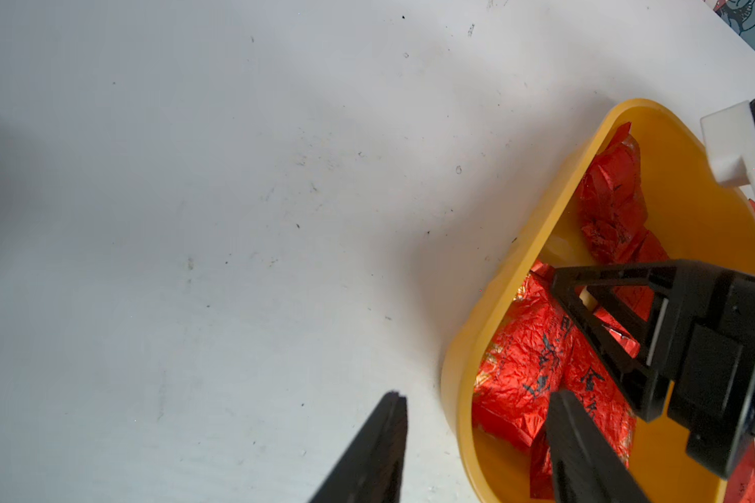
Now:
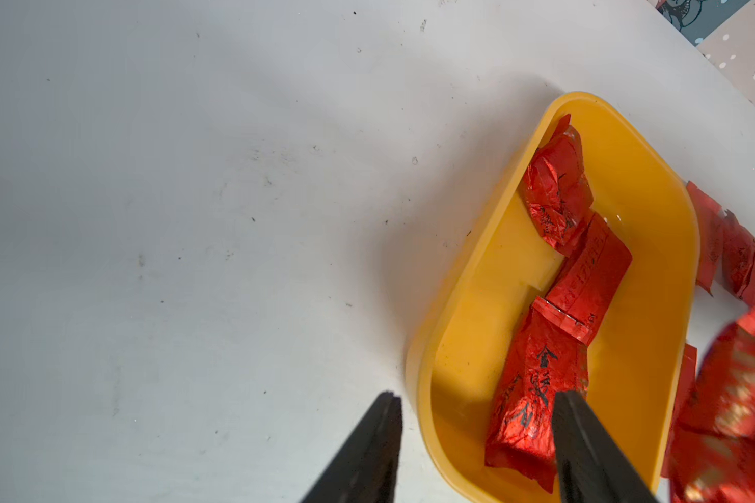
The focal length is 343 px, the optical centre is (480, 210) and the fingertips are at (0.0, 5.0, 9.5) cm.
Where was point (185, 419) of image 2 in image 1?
[224, 427]
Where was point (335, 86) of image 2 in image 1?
[380, 92]
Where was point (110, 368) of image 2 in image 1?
[157, 371]
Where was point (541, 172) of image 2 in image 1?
[597, 181]
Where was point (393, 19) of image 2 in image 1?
[440, 24]
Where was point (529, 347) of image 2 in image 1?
[572, 369]
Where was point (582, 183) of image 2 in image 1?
[638, 196]
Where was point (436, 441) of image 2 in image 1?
[477, 467]
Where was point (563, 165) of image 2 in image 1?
[619, 175]
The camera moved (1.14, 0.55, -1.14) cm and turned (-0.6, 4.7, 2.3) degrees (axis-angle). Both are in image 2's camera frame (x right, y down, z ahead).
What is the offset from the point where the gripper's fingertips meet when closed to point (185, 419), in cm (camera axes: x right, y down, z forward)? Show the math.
In image 1: (224, 427)
Lens distortion: small
Corrected for the turn = (224, 427) rotated by (0.6, -4.7, -2.3) degrees = (189, 448)
Parallax in y = 448 - 419 = 29 px
Pixels from centre = 448 - 210 = 238 px
Depth = (focal length * move down - pixels from centre * move ahead) / parallax = (343 * 0.55 - 238 * (-1.14)) / 29 = (188.65 - (-271.32)) / 29 = 459.97 / 29 = 15.9 cm
Right of the camera: about -13.7 cm
Down from the camera: about 9.1 cm
From the fingertips = (right, down, depth) - fingertips = (-13.7, 9.1, 15.9) - (0.0, 5.0, 9.5) = (-13.7, 4.1, 6.4) cm
Would the fingertips close on that exact spot? no
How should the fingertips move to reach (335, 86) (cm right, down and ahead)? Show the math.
In image 1: (380, 92)
Lens distortion: small
Corrected for the turn = (380, 92) rotated by (0.6, -4.7, -2.3) degrees = (343, 89)
Parallax in x = 343 - 335 = 8 px, too small to triangulate
Depth: about 23.0 cm
Right of the camera: about -9.8 cm
Down from the camera: about -7.8 cm
From the fingertips = (right, down, depth) - fingertips = (-9.8, -7.8, 23.0) - (0.0, 5.0, 9.5) = (-9.8, -12.8, 13.5) cm
Would the fingertips close on that exact spot? no
